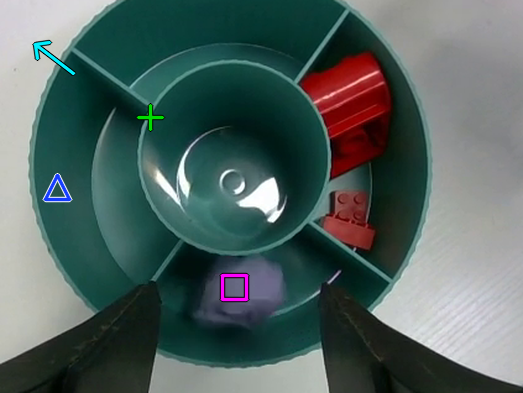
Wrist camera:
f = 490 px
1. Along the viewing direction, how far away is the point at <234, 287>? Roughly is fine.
approx. 20 cm
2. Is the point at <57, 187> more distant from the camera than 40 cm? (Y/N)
N
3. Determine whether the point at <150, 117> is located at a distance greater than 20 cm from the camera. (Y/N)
N
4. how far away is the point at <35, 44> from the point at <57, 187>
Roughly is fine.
approx. 12 cm
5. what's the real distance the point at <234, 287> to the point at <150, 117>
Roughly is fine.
approx. 8 cm
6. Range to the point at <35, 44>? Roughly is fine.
approx. 27 cm
